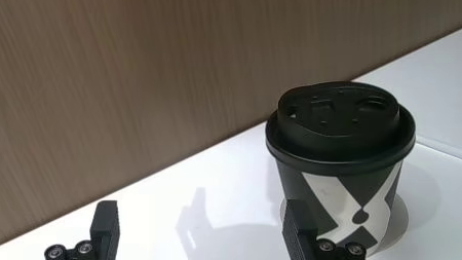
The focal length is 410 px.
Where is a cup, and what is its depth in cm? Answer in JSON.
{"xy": [339, 138], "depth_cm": 21.5}
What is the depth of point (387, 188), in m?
0.242
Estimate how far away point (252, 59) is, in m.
0.427
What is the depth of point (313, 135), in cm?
22.1
